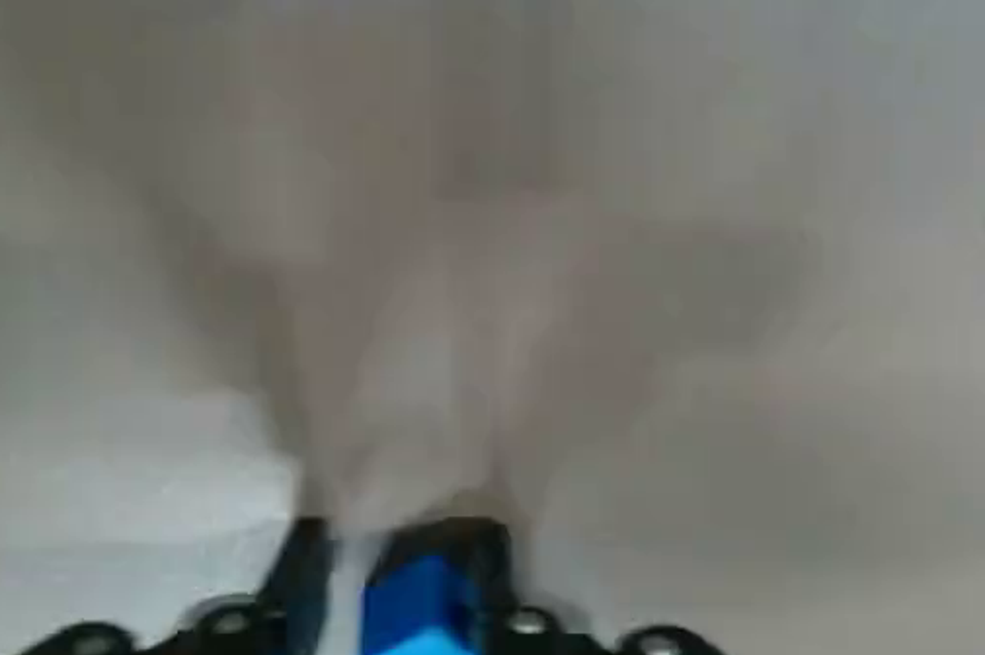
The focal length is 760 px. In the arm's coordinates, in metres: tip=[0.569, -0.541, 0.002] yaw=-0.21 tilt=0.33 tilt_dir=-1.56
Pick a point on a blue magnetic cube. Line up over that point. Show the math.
Blue magnetic cube: pixel (420, 628)
Going straight down, the gripper lands at: (406, 562)
Gap right in the image ≈ 0.002 m
Gap up in the image ≈ 0.005 m (measured parallel to the ground, though from here the point appears below the landing spot)
Image right, in the arm's axes = (cos(yaw), sin(yaw)) = (cos(-0.21), sin(-0.21)) = (0.978, -0.208)
Image up, in the arm's axes = (-sin(yaw), cos(yaw)) = (0.208, 0.978)
Move = gap right × image right + gap up × image up = 0.002 × (0.978, -0.208) + 0.005 × (0.208, 0.978) = (0.003, 0.004) m
Goal = tip + move = (0.569, -0.541) + (0.003, 0.004) = (0.572, -0.537) m
Length of the move = √(0.003² + 0.004²) = 0.005 m
Lined up to begin with (within 0.02 m)? 0.005 < 0.02, so yes
